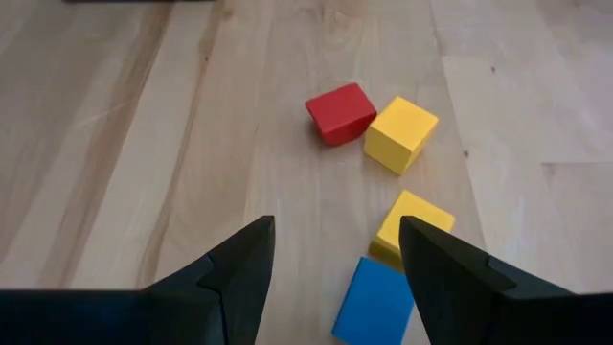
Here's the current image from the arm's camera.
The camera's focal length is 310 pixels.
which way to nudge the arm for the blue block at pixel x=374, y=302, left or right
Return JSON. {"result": "right"}
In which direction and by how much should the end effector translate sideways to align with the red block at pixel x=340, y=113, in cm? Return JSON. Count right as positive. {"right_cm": 1.0}
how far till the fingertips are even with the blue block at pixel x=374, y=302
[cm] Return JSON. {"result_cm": 1.7}
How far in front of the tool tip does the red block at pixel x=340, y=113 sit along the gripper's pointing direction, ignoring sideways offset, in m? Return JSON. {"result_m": 0.102}
